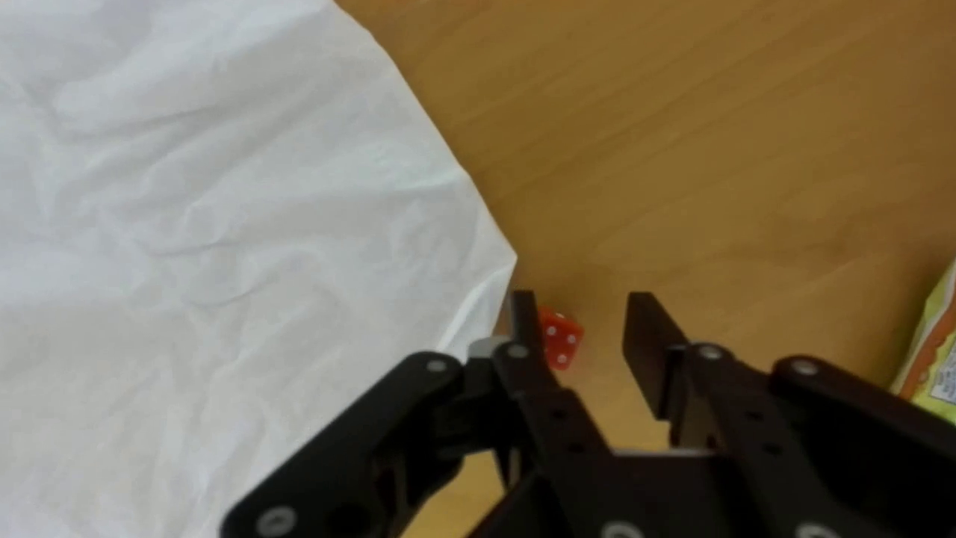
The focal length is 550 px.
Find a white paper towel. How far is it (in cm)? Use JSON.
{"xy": [261, 223], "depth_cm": 18.0}
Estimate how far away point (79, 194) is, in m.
0.18
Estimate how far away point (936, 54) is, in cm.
18.2
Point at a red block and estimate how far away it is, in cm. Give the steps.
Location: (562, 341)
Edges: (559, 313), (567, 368)
Apparent size = √((567 − 559)² + (368 − 313)²) = 56 px
Physical size ≈ 1.9 cm
Distance = focal length × physical size ÷ apparent size = 550 × 1.9 ÷ 56 = 18.7 cm
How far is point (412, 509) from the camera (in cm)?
10.8
